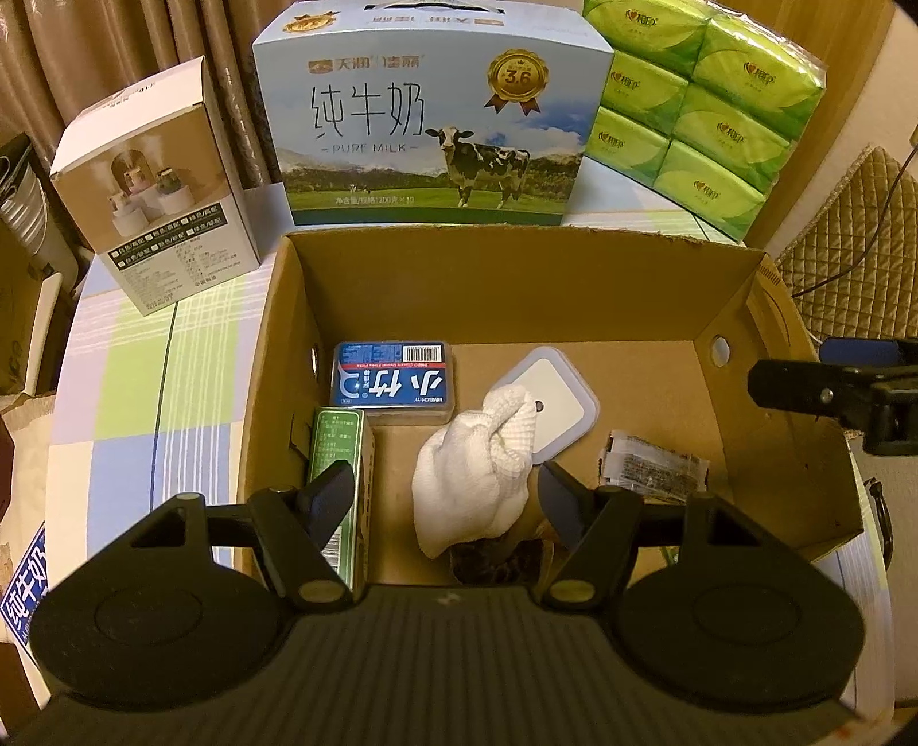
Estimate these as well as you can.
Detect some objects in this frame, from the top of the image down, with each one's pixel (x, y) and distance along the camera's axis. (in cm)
1. green tissue pack: [651, 95], 35.8 cm
2. blue milk carton box: [438, 112], 29.3 cm
3. green tissue pack: [723, 133], 33.7 cm
4. green tissue pack: [622, 144], 43.3 cm
5. white brown product box: [147, 173], 22.8 cm
6. green tissue pack: [687, 176], 40.8 cm
7. open cardboard box: [667, 334], 33.9 cm
8. green carton: [338, 434], 24.1 cm
9. clear plastic packet: [633, 463], 27.6 cm
10. white cloth: [470, 477], 22.7 cm
11. dark brown object: [471, 563], 23.9 cm

